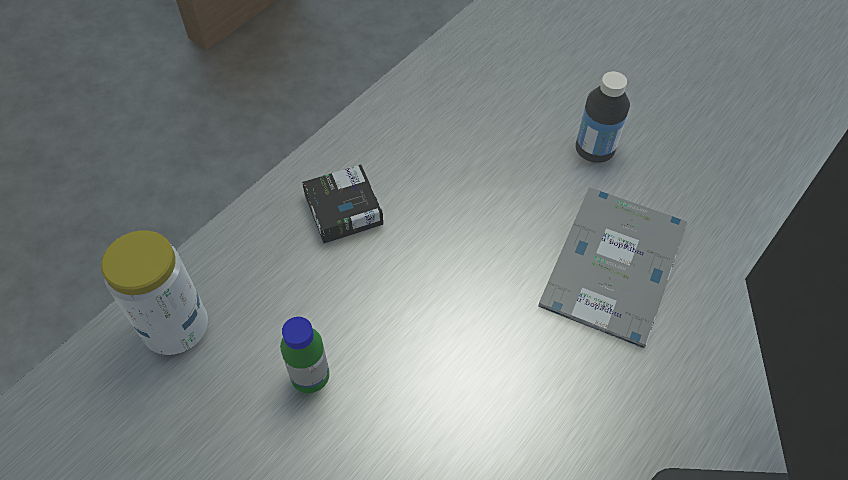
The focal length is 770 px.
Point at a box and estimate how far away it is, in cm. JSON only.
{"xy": [343, 203], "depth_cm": 94.2}
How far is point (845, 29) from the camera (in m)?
1.166
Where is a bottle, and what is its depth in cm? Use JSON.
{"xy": [603, 119], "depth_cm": 95.1}
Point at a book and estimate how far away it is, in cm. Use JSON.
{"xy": [614, 267], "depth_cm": 91.6}
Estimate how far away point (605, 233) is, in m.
0.943
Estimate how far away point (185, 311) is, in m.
0.809
